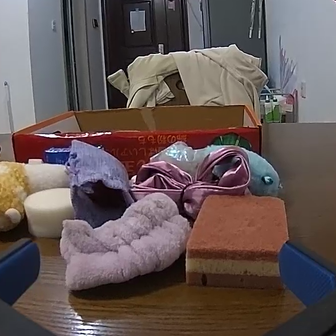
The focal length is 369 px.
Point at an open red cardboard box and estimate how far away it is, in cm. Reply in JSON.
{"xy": [140, 135], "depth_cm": 44.6}
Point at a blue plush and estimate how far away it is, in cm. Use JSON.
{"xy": [264, 177], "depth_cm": 35.3}
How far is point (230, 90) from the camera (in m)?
1.31
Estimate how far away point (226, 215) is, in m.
0.28
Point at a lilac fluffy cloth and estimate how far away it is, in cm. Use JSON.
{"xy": [123, 242], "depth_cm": 26.0}
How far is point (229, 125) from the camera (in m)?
0.65
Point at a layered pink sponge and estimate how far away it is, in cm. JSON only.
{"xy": [239, 239], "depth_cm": 24.4}
